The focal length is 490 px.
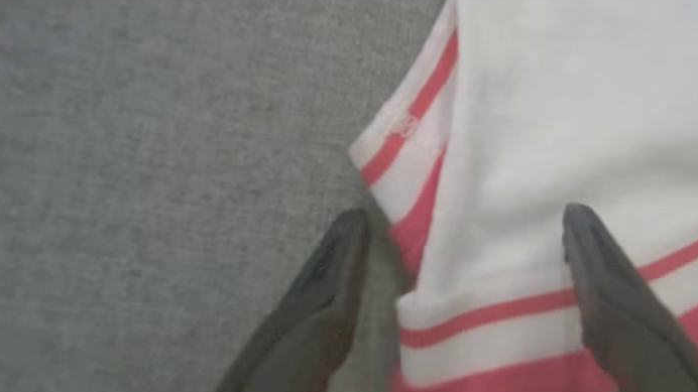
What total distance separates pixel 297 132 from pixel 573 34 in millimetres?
70

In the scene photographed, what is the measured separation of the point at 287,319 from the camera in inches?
3.17

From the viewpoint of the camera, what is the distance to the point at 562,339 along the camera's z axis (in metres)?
0.098

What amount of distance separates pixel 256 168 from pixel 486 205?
0.049 meters

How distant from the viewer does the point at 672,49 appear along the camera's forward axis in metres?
0.108

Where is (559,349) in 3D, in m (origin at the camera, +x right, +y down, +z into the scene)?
(0.044, 0.033, 0.098)

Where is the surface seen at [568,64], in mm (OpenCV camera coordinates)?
(52, -32, 109)

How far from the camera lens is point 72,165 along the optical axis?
10.8 cm

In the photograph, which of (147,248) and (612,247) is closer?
(612,247)

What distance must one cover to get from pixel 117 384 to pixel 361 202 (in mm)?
56

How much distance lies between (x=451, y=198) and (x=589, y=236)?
2.9 centimetres

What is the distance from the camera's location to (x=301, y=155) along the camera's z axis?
0.109 m

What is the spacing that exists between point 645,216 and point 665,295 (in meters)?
0.019

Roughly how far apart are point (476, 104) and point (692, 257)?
0.062 metres

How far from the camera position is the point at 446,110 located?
108 mm

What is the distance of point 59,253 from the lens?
10.5 centimetres

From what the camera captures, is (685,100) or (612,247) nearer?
(612,247)

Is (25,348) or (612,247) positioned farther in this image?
(25,348)

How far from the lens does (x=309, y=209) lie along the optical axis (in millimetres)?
108

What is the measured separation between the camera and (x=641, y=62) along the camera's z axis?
4.26 inches

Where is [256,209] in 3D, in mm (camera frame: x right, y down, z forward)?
(-18, 3, 108)
